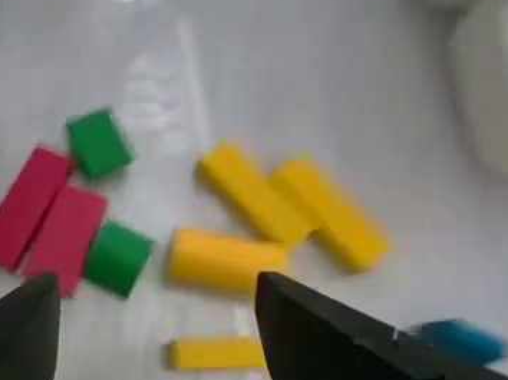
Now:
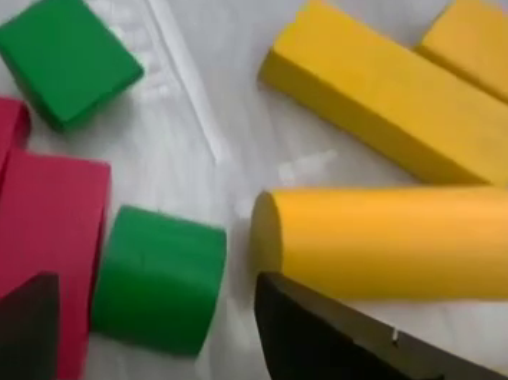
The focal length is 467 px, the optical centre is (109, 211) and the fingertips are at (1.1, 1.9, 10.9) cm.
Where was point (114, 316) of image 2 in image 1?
[93, 270]
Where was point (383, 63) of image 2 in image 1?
[252, 179]
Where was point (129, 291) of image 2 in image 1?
[103, 260]
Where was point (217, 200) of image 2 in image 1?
[156, 225]
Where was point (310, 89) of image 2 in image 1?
[216, 184]
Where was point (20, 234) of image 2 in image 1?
[58, 223]
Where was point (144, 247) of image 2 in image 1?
[115, 240]
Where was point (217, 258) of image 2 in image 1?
[146, 251]
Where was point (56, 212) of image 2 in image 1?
[77, 216]
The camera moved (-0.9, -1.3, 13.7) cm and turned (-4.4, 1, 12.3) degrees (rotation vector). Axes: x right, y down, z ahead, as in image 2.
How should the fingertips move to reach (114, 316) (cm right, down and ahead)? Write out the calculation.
Match in image 1: (93, 270)
Lens distortion: small
Without the rotation = (93, 270) rotated by (4.4, -1, -12.3) degrees = (94, 237)
Disparity in y = 237 - 316 = -79 px
Pixels from centre = 237 - 211 = 26 px
Depth = (focal length * move down - pixels from centre * move ahead) / disparity = (467 * (-1.3) - 26 * 13.7) / (-79) = (-607.1 - 356.2) / (-79) = -963.3 / (-79) = 12.2 cm
Right of the camera = (x - centre x) * depth / focal length = (114 - 109) * 12.2 / 467 = 0.1 cm
Down from the camera = (y - centre y) * depth / focal length = (316 - 211) * 12.2 / 467 = 2.7 cm
From the fingertips = (right, down, depth) - fingertips = (0.1, 2.7, 12.2) - (1.1, 1.9, 10.9) = (-1.0, 0.8, 1.3) cm
Between the fingers? maybe
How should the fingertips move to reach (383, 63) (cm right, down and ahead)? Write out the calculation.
Match in image 1: (252, 179)
Lens distortion: small
Without the rotation = (252, 179) rotated by (4.4, -1, -12.3) degrees = (231, 114)
Disparity in x = 231 - 383 = -152 px
Pixels from centre = 231 - 109 = 122 px
Depth = (focal length * move right - pixels from centre * move ahead) / disparity = (467 * (-0.9) - 122 * 13.7) / (-152) = (-420.3 - 1671.4) / (-152) = -2091.7 / (-152) = 13.8 cm
Right of the camera = (x - centre x) * depth / focal length = (383 - 109) * 13.8 / 467 = 8.1 cm
Down from the camera = (y - centre y) * depth / focal length = (63 - 211) * 13.8 / 467 = -4.4 cm
From the fingertips = (right, down, depth) - fingertips = (8.1, -4.4, 13.8) - (1.1, 1.9, 10.9) = (7.0, -6.3, 2.9) cm
Between the fingers? no
